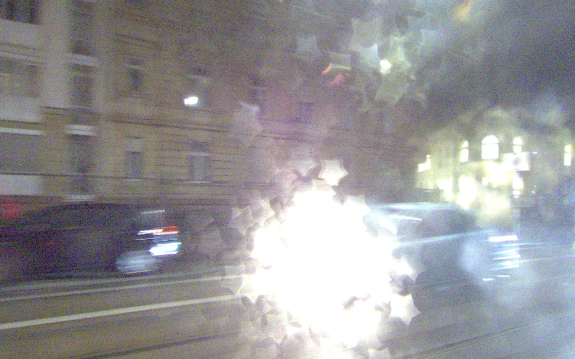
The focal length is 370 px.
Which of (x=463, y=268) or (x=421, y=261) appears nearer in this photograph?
(x=421, y=261)

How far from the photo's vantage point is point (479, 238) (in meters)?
5.90

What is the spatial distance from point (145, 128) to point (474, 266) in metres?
15.9

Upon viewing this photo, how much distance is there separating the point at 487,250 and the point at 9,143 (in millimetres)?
17642

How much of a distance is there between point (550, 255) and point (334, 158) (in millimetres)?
14369

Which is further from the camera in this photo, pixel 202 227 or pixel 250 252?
pixel 202 227

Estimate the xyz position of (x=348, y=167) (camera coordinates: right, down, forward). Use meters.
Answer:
(4.10, -0.75, 24.43)

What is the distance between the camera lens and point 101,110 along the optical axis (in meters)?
17.0

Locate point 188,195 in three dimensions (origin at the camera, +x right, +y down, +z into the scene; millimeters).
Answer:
(-4875, 770, 18389)

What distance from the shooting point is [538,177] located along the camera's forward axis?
110ft

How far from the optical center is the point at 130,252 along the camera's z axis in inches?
288

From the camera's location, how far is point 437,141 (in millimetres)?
40442

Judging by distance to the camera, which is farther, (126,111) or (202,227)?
(126,111)

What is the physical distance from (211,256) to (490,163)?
99.8 feet

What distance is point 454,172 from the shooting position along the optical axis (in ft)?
117

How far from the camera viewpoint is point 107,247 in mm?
7232

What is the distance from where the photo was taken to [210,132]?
19031 mm

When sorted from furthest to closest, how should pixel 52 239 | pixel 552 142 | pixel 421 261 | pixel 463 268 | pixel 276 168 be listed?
pixel 552 142, pixel 276 168, pixel 52 239, pixel 463 268, pixel 421 261

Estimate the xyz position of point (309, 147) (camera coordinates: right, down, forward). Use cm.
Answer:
(134, -186, 2212)

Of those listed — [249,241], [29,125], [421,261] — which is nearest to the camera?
[421,261]

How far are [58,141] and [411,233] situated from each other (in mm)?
16070

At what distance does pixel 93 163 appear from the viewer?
55.0ft

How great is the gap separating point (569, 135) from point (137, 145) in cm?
4014
